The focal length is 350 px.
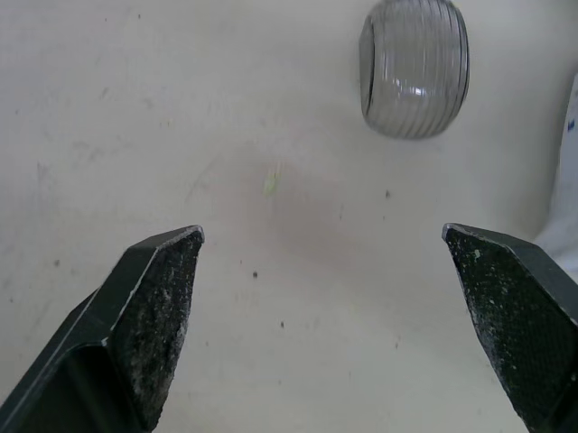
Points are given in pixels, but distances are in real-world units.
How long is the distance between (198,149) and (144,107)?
33 mm

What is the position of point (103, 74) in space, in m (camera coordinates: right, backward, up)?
(-0.089, -0.166, 0.068)

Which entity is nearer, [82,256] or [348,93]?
[82,256]

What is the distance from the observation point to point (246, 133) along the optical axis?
15.9 cm

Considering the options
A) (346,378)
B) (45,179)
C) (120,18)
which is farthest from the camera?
(120,18)

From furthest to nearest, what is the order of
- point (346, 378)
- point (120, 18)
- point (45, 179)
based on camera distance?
point (120, 18) → point (45, 179) → point (346, 378)

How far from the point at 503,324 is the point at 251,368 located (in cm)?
8.8

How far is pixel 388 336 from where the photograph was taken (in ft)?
0.430

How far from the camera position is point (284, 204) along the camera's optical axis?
0.151 m

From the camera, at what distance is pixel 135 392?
6.2 cm

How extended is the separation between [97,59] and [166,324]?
0.152m

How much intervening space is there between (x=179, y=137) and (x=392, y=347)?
124mm

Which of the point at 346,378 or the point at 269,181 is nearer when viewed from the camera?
the point at 346,378

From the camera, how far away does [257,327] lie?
5.35 inches

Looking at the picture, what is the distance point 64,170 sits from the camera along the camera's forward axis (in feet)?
0.502

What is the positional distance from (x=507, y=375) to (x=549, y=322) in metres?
0.018

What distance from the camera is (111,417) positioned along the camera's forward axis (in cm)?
5.9

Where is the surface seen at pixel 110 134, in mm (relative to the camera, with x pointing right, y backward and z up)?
(-81, -158, 37)

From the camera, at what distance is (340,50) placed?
0.568ft

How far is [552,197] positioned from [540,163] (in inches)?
0.64

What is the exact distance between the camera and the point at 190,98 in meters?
0.163

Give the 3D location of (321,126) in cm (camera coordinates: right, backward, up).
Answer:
(1.4, -16.2, 4.1)
